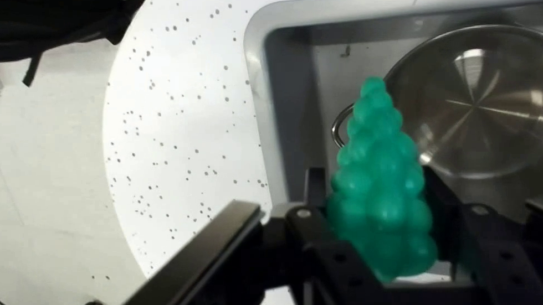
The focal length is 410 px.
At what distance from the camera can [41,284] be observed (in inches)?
67.24

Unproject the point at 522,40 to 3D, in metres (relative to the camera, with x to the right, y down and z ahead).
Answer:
(0.136, -0.061, 0.210)

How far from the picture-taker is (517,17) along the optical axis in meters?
0.24

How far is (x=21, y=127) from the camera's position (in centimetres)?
134.1

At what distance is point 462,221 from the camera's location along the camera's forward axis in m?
0.12

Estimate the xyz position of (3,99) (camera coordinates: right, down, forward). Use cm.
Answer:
(-82.3, -16.3, 132.0)

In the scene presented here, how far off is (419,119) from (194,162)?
172 mm

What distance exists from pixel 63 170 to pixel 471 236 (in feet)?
4.68

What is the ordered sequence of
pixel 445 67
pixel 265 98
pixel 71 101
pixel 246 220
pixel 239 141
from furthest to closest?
pixel 71 101, pixel 239 141, pixel 265 98, pixel 445 67, pixel 246 220

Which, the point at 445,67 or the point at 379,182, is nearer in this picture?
the point at 379,182

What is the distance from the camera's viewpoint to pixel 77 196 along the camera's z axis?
53.88 inches

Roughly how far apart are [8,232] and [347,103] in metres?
1.73

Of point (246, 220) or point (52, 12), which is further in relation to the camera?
point (52, 12)

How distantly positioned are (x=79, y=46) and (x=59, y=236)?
0.76m

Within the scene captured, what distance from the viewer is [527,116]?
22.7 cm

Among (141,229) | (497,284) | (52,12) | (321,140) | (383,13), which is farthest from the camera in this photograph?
(52,12)

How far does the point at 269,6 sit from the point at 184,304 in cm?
19.6

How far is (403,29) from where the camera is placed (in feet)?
0.91

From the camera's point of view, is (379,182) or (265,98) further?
(265,98)

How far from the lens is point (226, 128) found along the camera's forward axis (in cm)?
29.6

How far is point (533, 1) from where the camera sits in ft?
0.60

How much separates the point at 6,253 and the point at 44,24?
4.200 ft

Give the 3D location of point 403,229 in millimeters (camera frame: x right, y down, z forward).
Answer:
(43, 25, 130)
